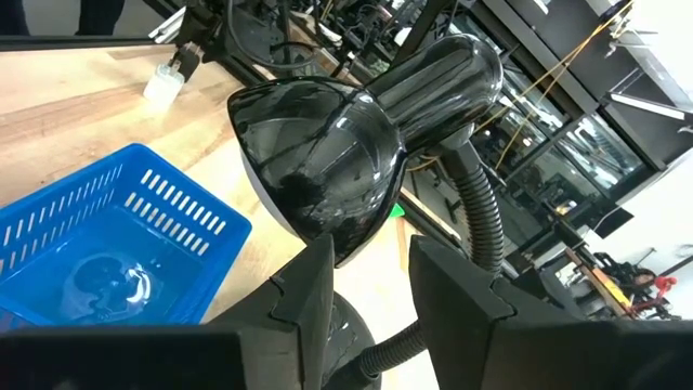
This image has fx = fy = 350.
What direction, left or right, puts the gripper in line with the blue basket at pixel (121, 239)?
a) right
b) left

b

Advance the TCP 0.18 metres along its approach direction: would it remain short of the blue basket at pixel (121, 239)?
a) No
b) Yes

a

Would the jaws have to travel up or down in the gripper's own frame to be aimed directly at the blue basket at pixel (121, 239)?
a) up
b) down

b

